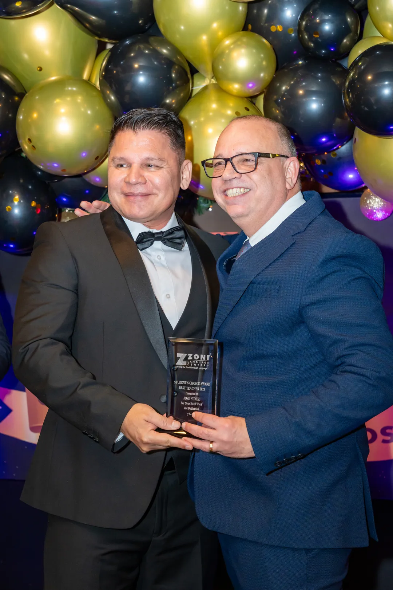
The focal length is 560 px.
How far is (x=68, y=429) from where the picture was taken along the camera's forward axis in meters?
1.75

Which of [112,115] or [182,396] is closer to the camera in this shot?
[182,396]

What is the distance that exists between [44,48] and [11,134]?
40 cm

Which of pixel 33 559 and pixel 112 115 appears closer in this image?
pixel 112 115

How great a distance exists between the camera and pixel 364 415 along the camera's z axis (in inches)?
55.0

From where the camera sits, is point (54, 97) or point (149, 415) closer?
point (149, 415)

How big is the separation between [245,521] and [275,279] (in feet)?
2.18

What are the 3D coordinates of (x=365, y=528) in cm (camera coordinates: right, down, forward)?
(46, 64, 152)

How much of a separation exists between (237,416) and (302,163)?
4.46ft

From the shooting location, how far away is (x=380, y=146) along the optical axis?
6.82 ft

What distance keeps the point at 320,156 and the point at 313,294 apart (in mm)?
1141

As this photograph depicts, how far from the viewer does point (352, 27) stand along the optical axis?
6.95 ft

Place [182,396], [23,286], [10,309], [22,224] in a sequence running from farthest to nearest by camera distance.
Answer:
[10,309]
[22,224]
[23,286]
[182,396]

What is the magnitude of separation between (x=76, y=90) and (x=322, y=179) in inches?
44.7

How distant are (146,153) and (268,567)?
130 cm

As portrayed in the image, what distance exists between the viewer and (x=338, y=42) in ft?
7.00

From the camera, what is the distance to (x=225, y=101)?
2.34 metres

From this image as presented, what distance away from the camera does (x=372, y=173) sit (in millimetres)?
2137

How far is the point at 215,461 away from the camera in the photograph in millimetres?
1621

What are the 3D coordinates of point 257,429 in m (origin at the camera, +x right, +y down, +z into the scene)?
(0.15, 0.34, 1.40)

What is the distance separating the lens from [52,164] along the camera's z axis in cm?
240

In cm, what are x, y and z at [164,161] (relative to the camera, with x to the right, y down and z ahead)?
(-11, -45, 189)

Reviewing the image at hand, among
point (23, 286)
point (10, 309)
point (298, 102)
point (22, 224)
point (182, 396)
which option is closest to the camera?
point (182, 396)
